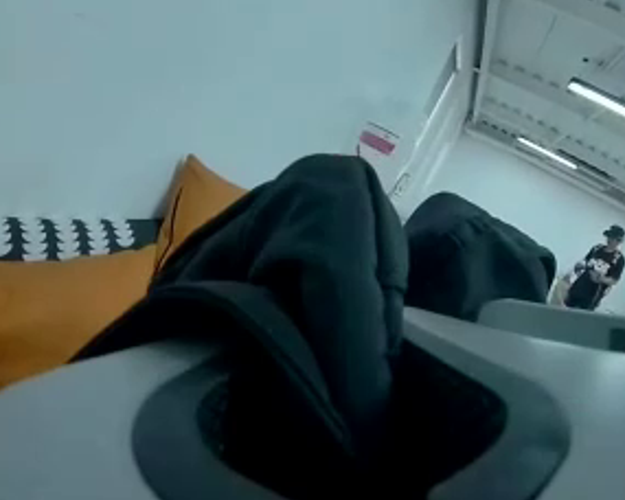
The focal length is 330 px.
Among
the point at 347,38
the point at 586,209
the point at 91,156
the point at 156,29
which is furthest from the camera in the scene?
the point at 586,209

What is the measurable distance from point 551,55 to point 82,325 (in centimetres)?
436.7

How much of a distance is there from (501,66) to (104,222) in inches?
188.03

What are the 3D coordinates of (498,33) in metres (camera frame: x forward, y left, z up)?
(2.863, -2.164, 2.375)

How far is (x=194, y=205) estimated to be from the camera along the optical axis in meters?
0.80

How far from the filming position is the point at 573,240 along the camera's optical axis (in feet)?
18.02

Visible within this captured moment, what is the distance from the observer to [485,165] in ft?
19.42

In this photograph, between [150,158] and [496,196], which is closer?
[150,158]

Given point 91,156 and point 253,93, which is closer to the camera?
point 91,156

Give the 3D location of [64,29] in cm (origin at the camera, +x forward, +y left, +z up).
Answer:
(39.9, 42.7, 32.8)

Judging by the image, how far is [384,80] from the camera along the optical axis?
5.173 ft

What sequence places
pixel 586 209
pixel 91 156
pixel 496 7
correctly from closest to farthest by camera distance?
1. pixel 91 156
2. pixel 496 7
3. pixel 586 209

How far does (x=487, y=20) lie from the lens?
2.39 metres

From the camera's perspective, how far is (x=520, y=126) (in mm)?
4979

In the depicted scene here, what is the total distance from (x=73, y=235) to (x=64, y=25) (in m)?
0.41

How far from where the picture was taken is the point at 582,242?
5433mm

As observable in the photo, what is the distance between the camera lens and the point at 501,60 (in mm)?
3459

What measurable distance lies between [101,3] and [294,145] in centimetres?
87.0

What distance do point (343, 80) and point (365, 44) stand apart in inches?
7.58

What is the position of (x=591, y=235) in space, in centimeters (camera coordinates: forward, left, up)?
(534.4, -542.3, -5.8)

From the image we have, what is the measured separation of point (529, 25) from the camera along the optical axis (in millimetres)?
2376

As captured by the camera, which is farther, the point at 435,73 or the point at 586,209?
the point at 586,209

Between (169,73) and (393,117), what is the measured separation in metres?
1.11
